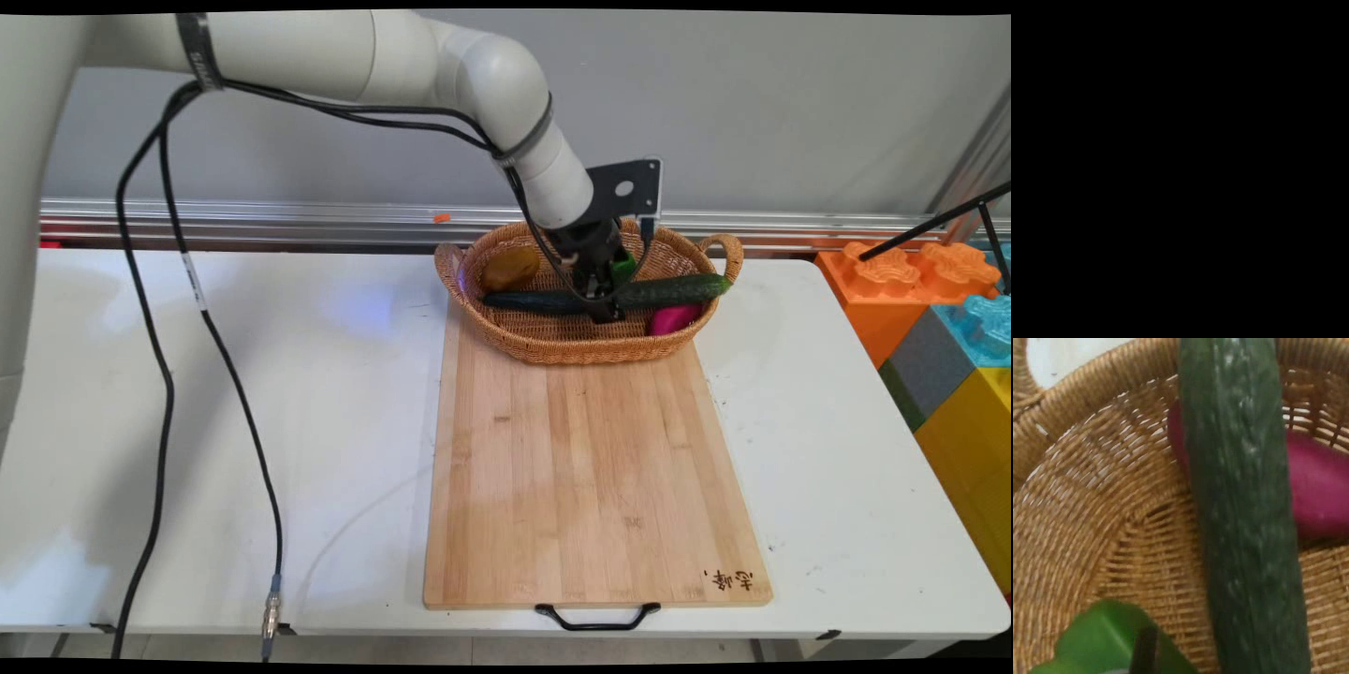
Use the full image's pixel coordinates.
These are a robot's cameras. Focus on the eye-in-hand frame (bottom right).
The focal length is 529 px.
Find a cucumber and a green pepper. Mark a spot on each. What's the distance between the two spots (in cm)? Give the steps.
Cucumber: pixel (1246, 514), depth ≈ 18.5 cm
Green pepper: pixel (1101, 641), depth ≈ 21.8 cm
Gap in the image plane ≈ 7.4 cm
Depth gap = 21.8 - 18.5 = 3.3 cm
Total distance = √(gap in the image plane² + depth gap²) = √(7.4² + 3.3²) = 8.1 cm
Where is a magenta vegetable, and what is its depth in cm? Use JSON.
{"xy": [1343, 491], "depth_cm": 22.6}
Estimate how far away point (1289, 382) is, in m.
0.23
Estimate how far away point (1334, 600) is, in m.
0.25
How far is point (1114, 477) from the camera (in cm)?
28.1
